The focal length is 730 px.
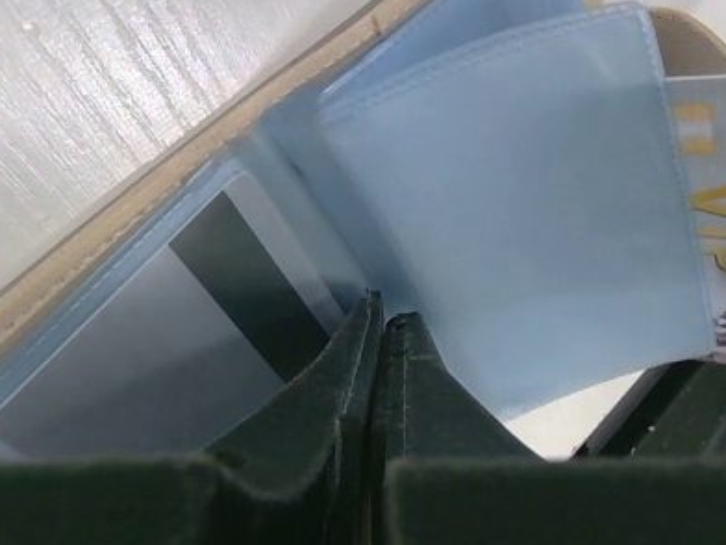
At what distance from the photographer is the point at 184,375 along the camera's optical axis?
12.7cm

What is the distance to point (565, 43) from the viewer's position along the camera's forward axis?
0.108 m

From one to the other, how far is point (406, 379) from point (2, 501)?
7.3cm

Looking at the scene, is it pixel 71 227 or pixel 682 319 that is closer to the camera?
pixel 71 227

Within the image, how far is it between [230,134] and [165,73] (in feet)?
0.048

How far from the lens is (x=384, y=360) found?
0.129m

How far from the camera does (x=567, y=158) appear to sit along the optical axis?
121 mm

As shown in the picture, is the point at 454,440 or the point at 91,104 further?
the point at 91,104

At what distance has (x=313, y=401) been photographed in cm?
9.7

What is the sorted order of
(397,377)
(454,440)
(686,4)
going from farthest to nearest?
1. (686,4)
2. (397,377)
3. (454,440)

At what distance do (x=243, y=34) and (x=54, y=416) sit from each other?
6.7 centimetres

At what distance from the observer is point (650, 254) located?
0.441 feet

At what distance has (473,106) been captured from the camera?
118 mm

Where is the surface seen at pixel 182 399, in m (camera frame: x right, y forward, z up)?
(-0.031, 0.129, -0.022)

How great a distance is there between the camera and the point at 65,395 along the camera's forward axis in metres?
0.118

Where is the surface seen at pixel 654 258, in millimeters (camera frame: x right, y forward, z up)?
(56, 135, 3)

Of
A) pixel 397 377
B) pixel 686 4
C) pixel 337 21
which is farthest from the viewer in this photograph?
pixel 686 4

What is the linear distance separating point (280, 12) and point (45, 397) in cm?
7.2

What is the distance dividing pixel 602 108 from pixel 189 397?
3.36 inches

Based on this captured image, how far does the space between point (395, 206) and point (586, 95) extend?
0.127ft

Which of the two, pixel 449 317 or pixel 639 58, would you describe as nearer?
pixel 639 58

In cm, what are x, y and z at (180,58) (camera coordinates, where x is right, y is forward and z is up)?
(-2.8, 11.4, 3.3)

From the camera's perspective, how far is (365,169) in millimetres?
127
